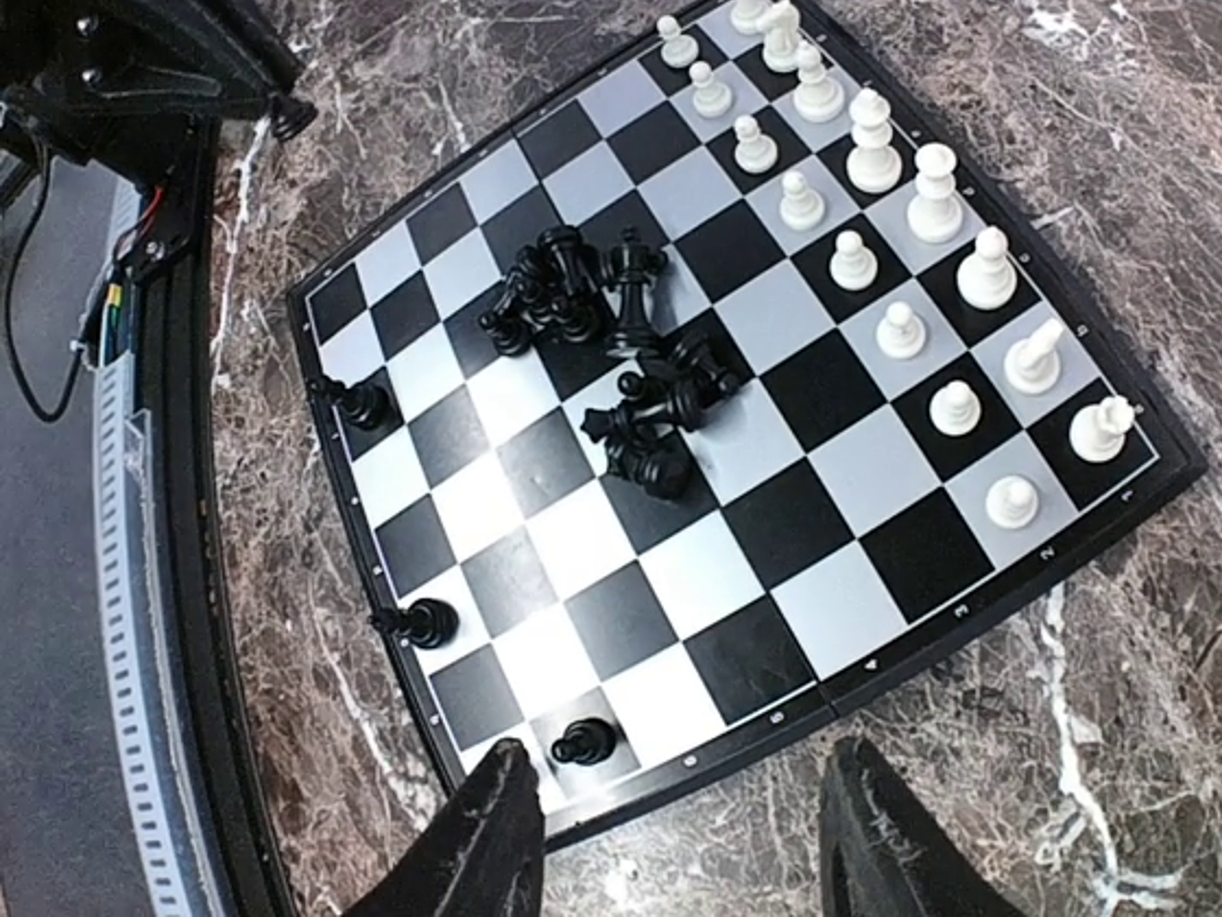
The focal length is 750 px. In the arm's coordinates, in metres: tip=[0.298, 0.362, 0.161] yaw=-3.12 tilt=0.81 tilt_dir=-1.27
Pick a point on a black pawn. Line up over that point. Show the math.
Black pawn: pixel (590, 741)
Going straight down, the gripper lands at: (803, 696)
Error right in the picture ≈ -0.068 m
Error up in the picture ≈ -0.016 m
Picture right, in the arm's axes = (cos(yaw), sin(yaw)) = (cos(-3.12), sin(-3.12)) = (-1.000, -0.022)
Picture up, in the arm's axes = (-sin(yaw), cos(yaw)) = (0.022, -1.000)
Move = error right × picture right + error up × picture up = -0.068 × (-1.000, -0.022) + (-0.016) × (0.022, -1.000) = (0.068, 0.017) m
New position = tip + move = (0.298, 0.362) + (0.068, 0.017) = (0.366, 0.379) m
Length of the move = √(0.068² + 0.017²) = 0.070 m
Already lined up (within 0.02 m)? 0.070 ≥ 0.02, so no
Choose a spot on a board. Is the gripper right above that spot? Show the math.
Board: pixel (721, 621)
Going straight down, the gripper lands at: (803, 696)
Error right in the picture ≈ -0.025 m
Error up in the picture ≈ 0.025 m
Picture right, in the arm's axes = (cos(yaw), sin(yaw)) = (cos(-3.12), sin(-3.12)) = (-1.000, -0.022)
Picture up, in the arm's axes = (-sin(yaw), cos(yaw)) = (0.022, -1.000)
Move = error right × picture right + error up × picture up = -0.025 × (-1.000, -0.022) + 0.025 × (0.022, -1.000) = (0.026, -0.024) m
New position = tip + move = (0.298, 0.362) + (0.026, -0.024) = (0.324, 0.338) m
Length of the move = √(0.026² + (-0.024)²) = 0.035 m
Lined up (within 0.02 m)? 0.035 ≥ 0.02, so no
